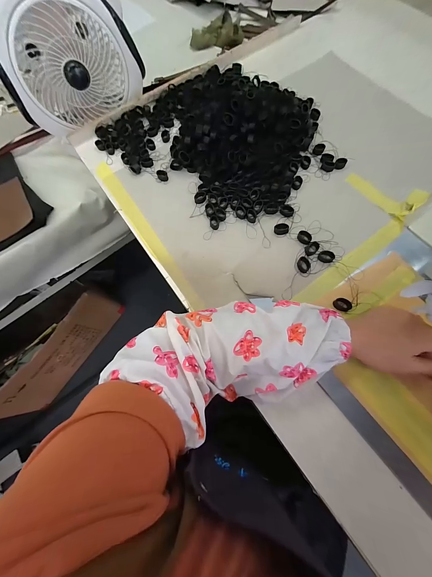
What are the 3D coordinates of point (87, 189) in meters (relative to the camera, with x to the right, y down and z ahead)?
(-0.277, -0.212, 0.504)

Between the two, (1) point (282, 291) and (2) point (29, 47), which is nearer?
(1) point (282, 291)

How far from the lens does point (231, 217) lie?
37.2cm

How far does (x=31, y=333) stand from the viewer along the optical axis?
1196 mm

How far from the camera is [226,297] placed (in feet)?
1.080

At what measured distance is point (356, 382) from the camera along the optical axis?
0.285 meters

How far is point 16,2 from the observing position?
1.172 ft

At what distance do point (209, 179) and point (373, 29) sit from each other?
0.576 metres

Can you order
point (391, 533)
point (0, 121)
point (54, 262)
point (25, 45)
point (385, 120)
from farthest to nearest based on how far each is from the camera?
point (0, 121) > point (54, 262) > point (385, 120) > point (25, 45) > point (391, 533)

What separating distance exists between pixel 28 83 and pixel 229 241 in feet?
1.525

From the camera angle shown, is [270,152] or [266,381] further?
[270,152]

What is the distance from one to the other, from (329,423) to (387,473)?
2.86 inches

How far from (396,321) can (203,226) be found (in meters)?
0.276

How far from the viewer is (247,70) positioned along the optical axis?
1.593 ft

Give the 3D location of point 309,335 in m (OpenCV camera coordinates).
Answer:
(0.098, 0.049, 0.245)

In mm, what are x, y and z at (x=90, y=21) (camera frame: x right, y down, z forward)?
(-213, -451, 398)

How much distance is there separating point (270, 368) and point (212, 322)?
0.245 feet

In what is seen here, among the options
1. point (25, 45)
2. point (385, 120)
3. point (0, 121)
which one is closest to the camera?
point (25, 45)

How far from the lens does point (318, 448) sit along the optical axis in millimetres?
267

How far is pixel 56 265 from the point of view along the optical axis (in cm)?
58.4

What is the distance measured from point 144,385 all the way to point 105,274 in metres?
1.259

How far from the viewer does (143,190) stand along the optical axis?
15.72 inches
